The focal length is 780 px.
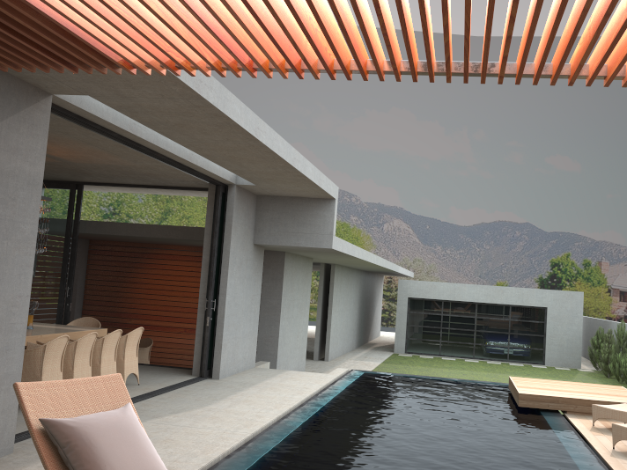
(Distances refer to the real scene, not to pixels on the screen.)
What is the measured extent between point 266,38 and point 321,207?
968 cm

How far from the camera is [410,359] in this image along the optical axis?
2717 centimetres

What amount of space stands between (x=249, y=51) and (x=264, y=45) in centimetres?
13

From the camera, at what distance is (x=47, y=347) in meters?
9.01

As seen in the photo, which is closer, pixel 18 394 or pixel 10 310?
pixel 18 394

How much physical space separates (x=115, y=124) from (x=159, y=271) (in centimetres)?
980

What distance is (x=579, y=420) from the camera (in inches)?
444

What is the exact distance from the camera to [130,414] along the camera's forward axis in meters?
4.00

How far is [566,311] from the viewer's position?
2847 cm

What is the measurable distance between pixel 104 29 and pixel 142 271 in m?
14.0

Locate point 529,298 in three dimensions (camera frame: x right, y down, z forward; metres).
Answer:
(8.00, 2.36, 28.75)

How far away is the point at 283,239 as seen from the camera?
1446 centimetres

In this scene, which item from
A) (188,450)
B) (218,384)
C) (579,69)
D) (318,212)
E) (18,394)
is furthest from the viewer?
(318,212)

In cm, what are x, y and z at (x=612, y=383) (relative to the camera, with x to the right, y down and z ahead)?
(905, 449, 2357)

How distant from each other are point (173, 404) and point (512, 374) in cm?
1614

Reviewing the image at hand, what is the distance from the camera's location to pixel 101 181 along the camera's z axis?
1432 centimetres

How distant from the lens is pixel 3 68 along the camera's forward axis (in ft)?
18.6

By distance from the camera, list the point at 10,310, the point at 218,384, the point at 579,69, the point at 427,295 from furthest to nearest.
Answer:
the point at 427,295, the point at 218,384, the point at 10,310, the point at 579,69

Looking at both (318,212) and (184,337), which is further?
(184,337)

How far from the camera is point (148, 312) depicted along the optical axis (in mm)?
18069

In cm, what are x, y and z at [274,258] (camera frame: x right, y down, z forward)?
(-86, 51, 1728)

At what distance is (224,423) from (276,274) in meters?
8.21

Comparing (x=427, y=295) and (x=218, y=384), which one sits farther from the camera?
(x=427, y=295)
